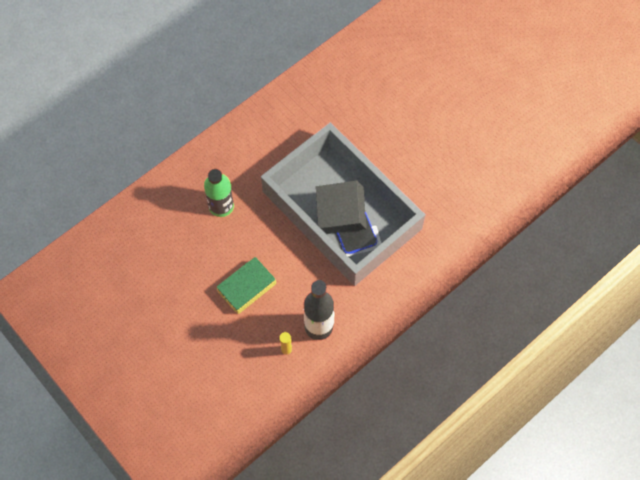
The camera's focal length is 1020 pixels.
(1) Tell me the distance from the camera to the box at (341, 207).
Solution: 2.14 m.
(2) Distance between pixel (395, 232) and the bottle at (318, 312) please
Solution: 0.27 m.
(3) So how far away from us is the sponge at (246, 285) in this picture?
Solution: 2.13 m.
(4) Now determine: pixel (173, 145) or the bottle at (318, 312), which is farther from the camera?
Solution: Pixel (173, 145).
(5) How far does the camera sit from pixel (460, 105)?
Solution: 2.33 m.
(6) Please report the distance between the lens and pixel (626, 94).
Solution: 2.34 m.
(7) Given 3.9 m, is pixel (167, 243) nearer the camera than that?
Solution: Yes.
